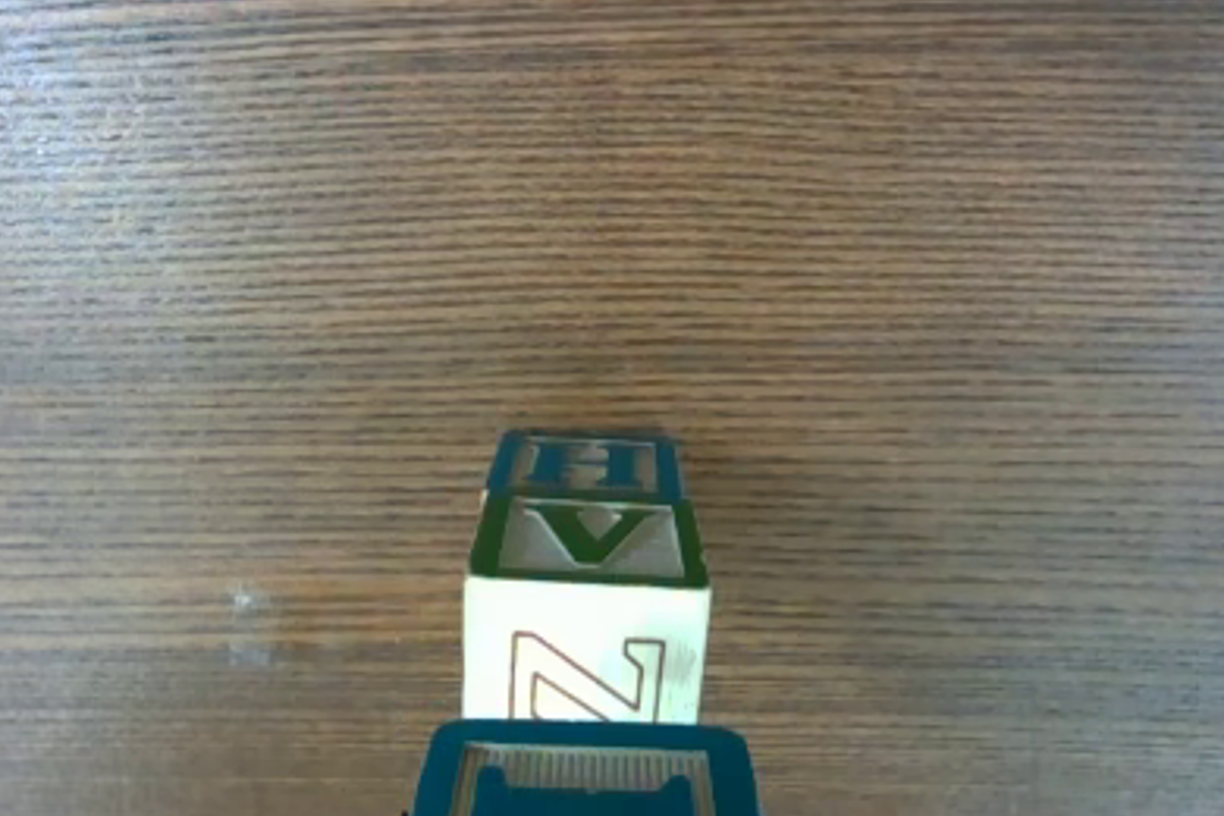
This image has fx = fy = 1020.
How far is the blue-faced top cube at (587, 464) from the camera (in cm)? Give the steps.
True span ≈ 2.9 cm
Edges: (495, 461), (680, 469)
Span in pixels = √((680 - 495)² + (469 - 461)²) = 185 px
Distance = focal length × true span / span in pixels = 1020 × 2.9 / 185 = 16.0 cm
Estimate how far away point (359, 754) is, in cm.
20.3
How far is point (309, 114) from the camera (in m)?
0.16
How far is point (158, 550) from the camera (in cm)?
18.6
